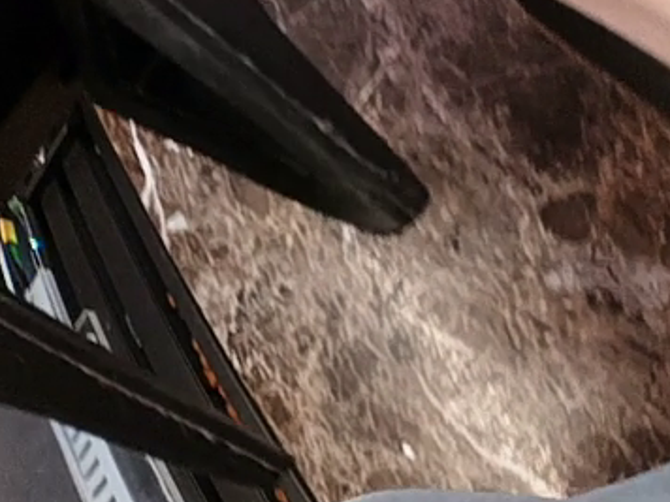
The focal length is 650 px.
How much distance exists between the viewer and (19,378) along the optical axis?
0.07 meters

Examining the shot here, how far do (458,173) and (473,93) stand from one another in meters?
0.03

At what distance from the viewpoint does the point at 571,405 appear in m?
0.17

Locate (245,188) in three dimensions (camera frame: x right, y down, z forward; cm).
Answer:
(-3.6, -2.5, 25.7)

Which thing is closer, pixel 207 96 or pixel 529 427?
pixel 207 96

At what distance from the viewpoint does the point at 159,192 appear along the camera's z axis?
0.29 metres

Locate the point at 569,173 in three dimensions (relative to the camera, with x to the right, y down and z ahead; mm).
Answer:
(69, -22, 179)

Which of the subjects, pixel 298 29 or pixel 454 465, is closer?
pixel 454 465

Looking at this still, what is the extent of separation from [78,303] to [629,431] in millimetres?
267

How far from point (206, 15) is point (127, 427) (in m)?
0.05

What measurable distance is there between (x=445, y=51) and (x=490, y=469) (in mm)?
136

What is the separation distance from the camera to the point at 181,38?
81mm

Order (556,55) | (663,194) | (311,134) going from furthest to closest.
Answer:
1. (556,55)
2. (663,194)
3. (311,134)

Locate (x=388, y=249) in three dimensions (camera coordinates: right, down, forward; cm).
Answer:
(1.8, -0.1, 21.3)

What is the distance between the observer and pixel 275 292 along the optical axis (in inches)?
9.44

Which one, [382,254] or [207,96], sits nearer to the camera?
[207,96]

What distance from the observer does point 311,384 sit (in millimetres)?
224

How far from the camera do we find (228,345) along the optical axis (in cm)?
25.0

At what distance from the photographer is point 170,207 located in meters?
0.28

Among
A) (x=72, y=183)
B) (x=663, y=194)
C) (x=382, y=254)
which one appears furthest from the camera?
(x=72, y=183)

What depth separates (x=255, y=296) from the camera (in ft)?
0.81

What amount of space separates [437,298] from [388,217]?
105 mm

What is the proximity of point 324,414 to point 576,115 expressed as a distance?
129 mm
